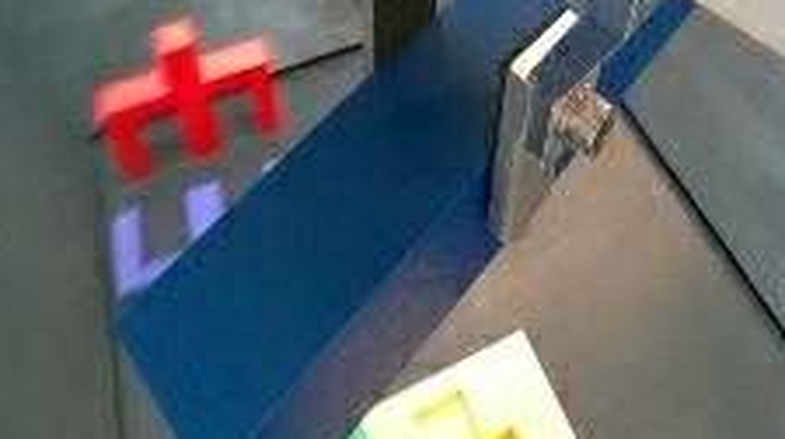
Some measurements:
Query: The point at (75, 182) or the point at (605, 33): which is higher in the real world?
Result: The point at (605, 33).
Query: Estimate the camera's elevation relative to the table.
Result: 40.6 cm.
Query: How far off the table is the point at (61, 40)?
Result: 5.9 cm.
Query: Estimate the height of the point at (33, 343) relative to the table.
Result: 5.2 cm.
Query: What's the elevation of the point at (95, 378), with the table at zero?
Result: 1.9 cm.
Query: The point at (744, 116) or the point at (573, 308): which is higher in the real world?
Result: The point at (744, 116).
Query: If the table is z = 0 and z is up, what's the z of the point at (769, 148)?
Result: 5.5 cm.
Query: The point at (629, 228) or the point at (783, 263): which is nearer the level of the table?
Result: The point at (629, 228).
